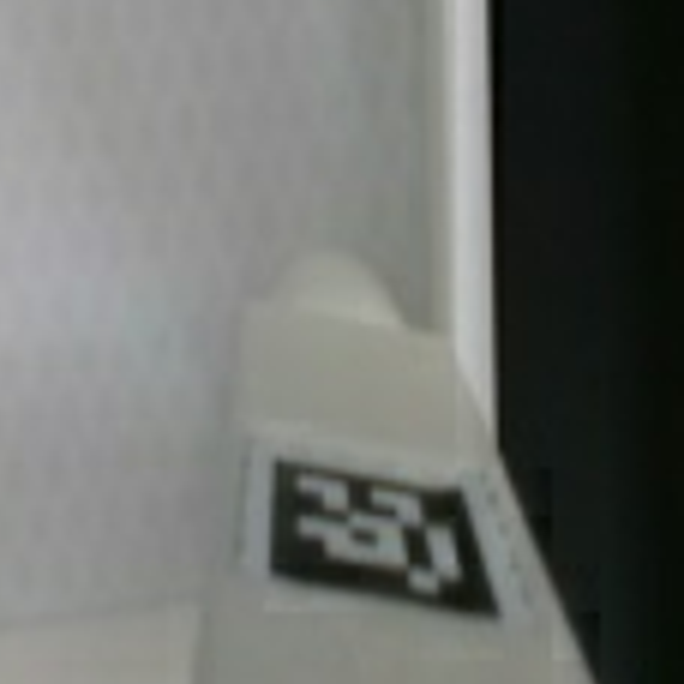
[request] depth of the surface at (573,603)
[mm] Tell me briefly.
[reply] About 184 mm.
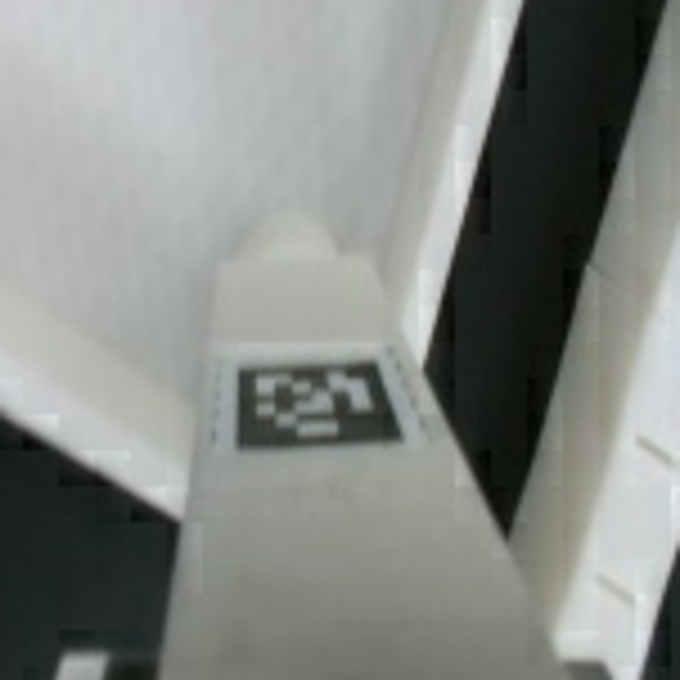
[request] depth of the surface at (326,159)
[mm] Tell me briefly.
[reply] About 172 mm.
